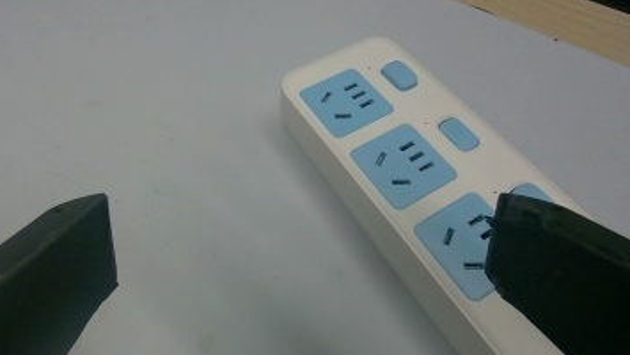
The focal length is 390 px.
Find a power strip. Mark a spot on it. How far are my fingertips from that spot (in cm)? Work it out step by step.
Where the fingertips would meet: at (295, 212), depth ≈ 11.2 cm
Power strip: at (419, 167), depth ≈ 16.5 cm
Ahead = object depth − fingertip depth = 16.5 − 11.2 = 5.3 cm
Right of the fingertips ≈ 5.7 cm
Down from the fingertips ≈ -1.5 cm
Straight-line distance = √(ahead² + right² + down²) = √(5.3² + 5.7² + (-1.5)²) = 7.9 cm
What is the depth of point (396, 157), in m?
0.17
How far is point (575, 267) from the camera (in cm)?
6.9
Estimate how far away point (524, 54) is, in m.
0.24
